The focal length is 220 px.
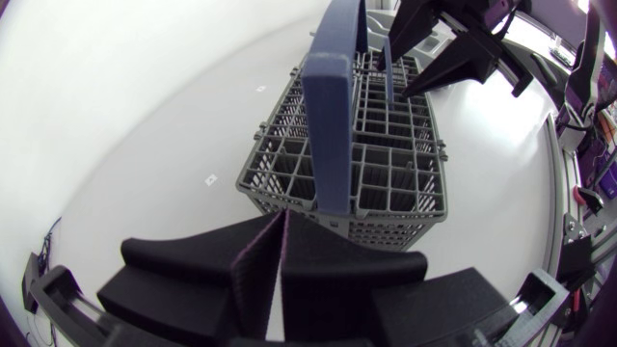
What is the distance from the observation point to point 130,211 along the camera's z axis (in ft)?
1.004

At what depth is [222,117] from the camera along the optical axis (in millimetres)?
416

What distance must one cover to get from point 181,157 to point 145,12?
1.367 ft

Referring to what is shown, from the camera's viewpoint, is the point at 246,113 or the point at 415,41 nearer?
the point at 415,41

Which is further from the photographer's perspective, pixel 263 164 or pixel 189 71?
pixel 189 71

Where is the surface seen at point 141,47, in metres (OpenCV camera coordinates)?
(-0.417, -0.288, 0.410)

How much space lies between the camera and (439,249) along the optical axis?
196 millimetres

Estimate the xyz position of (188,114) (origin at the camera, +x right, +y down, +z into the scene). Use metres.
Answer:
(-0.258, -0.100, 0.455)

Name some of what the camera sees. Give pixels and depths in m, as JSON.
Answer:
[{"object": "basket", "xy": [386, 145], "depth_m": 0.158}]

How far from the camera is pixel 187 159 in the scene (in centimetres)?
35.9

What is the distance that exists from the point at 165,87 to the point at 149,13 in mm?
226

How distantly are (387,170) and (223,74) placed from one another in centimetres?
54.1

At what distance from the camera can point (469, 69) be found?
0.118m

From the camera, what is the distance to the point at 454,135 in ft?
0.943

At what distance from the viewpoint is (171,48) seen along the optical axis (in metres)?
0.480

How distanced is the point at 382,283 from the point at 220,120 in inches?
16.69

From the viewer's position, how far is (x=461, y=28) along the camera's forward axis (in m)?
0.123

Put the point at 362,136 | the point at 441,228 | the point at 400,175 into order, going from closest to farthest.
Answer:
the point at 400,175
the point at 362,136
the point at 441,228
